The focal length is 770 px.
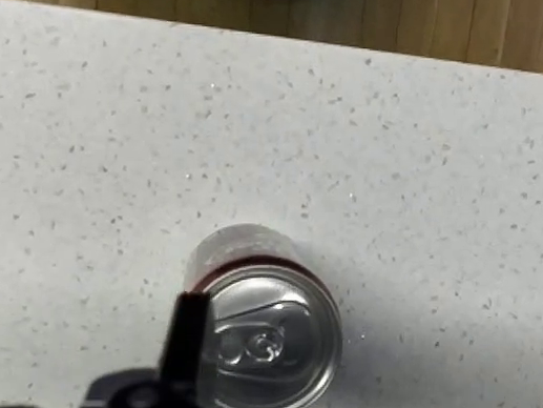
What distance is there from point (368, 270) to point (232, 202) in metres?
0.071

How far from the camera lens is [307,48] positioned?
35.0 centimetres

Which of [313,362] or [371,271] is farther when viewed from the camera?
[371,271]

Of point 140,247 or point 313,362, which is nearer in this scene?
point 313,362

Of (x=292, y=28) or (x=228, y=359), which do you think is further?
(x=292, y=28)

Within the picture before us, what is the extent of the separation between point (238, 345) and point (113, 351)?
0.113m

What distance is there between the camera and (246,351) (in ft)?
0.841

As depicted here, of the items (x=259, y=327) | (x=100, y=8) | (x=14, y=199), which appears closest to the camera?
(x=259, y=327)

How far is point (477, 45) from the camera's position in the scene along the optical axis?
1.371 metres

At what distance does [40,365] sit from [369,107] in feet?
0.622

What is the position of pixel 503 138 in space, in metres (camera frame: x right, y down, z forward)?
(0.109, -0.031, 0.364)

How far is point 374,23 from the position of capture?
4.401ft

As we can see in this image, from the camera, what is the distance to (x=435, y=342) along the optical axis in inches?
14.42

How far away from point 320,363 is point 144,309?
11.6cm

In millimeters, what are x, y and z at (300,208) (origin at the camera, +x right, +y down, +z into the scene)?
(13, 2, 354)

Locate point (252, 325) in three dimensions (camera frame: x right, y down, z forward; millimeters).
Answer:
(-6, 41, 255)

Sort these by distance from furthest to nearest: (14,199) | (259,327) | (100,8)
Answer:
(100,8)
(14,199)
(259,327)

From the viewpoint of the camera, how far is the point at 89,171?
342 mm

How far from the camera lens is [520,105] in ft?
1.194

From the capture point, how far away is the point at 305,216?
1.164ft

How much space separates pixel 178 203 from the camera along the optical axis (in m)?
0.348

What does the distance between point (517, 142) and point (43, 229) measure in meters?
0.222

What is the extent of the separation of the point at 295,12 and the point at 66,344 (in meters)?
1.056
